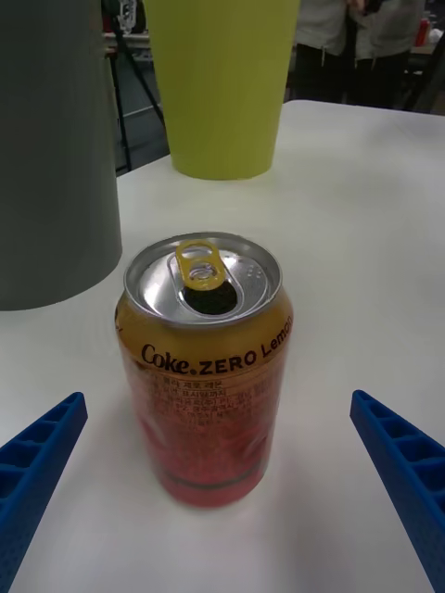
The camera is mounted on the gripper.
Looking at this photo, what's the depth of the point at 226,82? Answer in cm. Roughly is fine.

Roughly 43 cm.

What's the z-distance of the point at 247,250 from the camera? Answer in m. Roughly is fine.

0.14 m.

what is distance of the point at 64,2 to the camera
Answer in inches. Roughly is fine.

I'd estimate 8 in.

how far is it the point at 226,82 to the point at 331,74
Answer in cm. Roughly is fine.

It comes to 132 cm.

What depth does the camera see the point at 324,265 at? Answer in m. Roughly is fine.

Close to 0.36 m.

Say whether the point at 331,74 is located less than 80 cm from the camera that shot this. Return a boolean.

false

